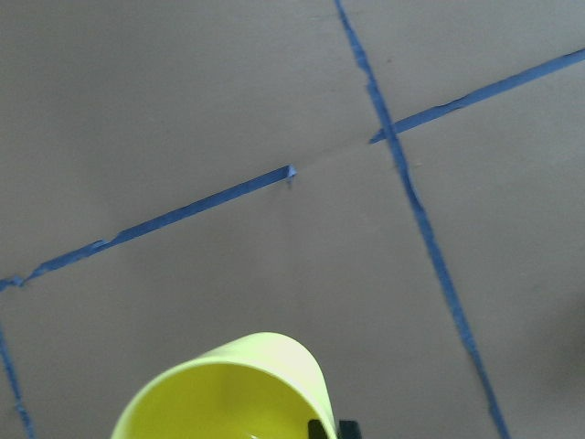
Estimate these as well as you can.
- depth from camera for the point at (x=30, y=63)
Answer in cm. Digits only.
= 38.8
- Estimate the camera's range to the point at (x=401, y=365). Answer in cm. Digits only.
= 36.3
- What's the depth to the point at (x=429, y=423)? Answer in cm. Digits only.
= 36.1
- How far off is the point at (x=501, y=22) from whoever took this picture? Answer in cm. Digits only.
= 36.3
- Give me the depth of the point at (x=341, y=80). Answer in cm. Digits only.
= 37.0
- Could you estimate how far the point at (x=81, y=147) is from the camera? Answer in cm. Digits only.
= 38.3
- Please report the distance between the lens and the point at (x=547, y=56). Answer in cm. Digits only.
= 36.0
